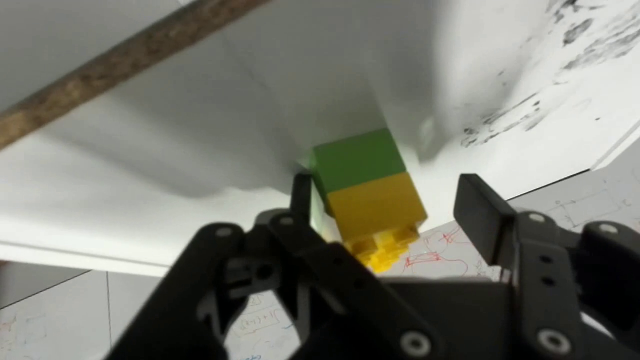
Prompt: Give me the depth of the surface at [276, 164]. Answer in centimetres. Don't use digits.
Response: Seventeen centimetres.

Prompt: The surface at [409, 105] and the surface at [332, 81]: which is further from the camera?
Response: The surface at [409, 105].

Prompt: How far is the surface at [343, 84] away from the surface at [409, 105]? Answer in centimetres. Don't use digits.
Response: Four centimetres.

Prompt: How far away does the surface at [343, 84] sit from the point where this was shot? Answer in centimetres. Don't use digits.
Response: Thirteen centimetres.

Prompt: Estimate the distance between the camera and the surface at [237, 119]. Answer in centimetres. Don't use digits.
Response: Thirteen centimetres.

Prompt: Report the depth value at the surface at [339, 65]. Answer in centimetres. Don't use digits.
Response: Twelve centimetres.

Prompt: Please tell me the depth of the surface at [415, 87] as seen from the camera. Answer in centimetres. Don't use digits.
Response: Fourteen centimetres.

